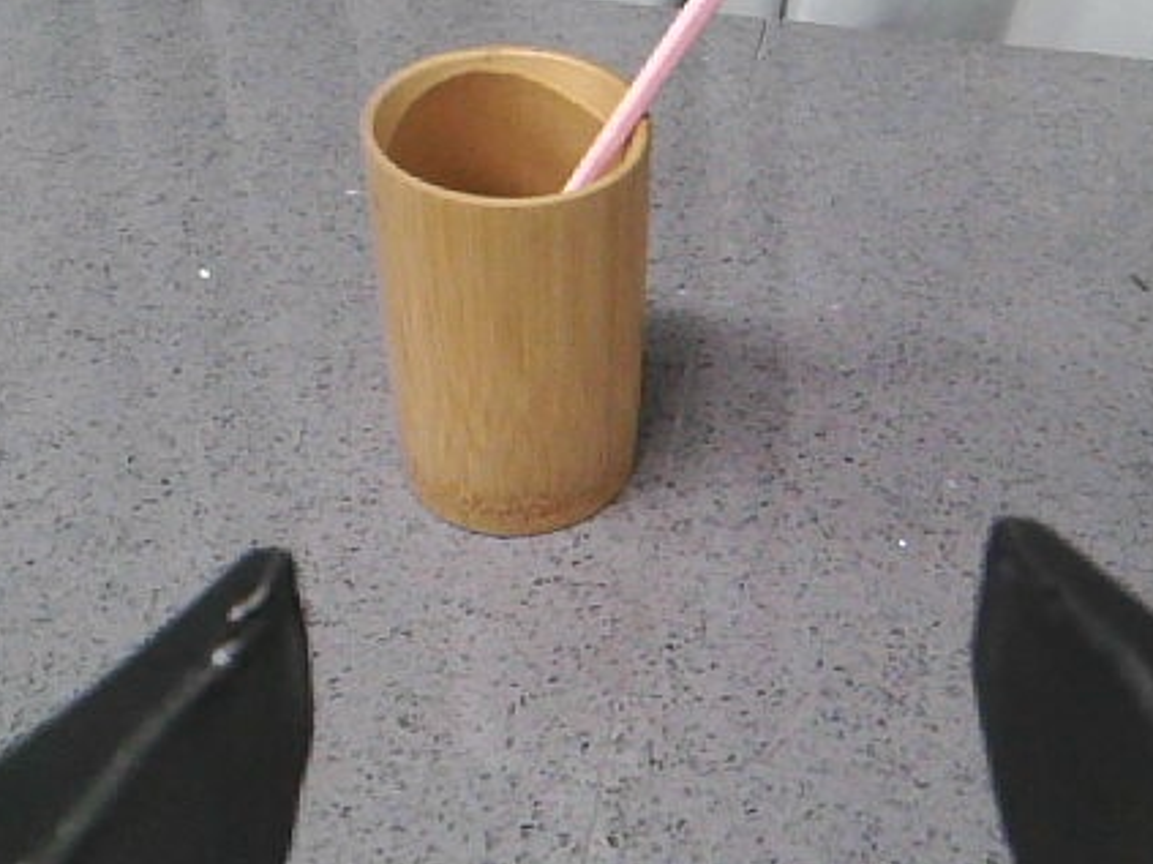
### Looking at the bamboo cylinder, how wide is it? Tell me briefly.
About 7.3 centimeters.

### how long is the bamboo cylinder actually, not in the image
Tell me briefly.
Looks like 14.7 centimeters.

